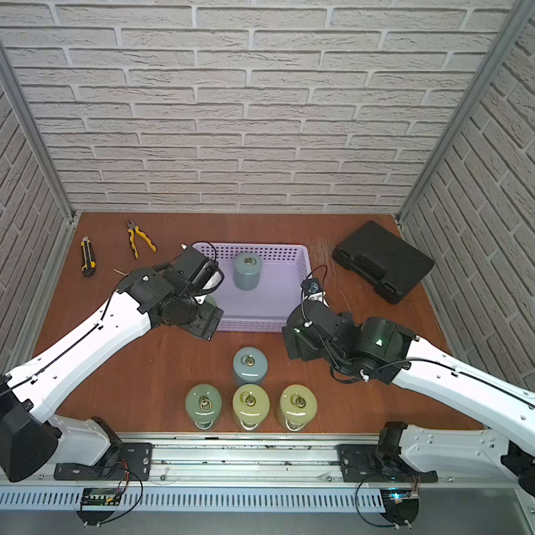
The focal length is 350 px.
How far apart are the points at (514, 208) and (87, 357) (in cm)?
94.1
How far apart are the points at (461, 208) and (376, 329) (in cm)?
68.6
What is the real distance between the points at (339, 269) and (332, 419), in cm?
44.3
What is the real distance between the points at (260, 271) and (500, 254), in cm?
58.2
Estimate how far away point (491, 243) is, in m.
0.868
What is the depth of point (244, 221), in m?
1.224
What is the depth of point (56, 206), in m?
1.193
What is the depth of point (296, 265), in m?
1.077
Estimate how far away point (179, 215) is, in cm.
123.3
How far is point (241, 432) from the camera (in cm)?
79.7
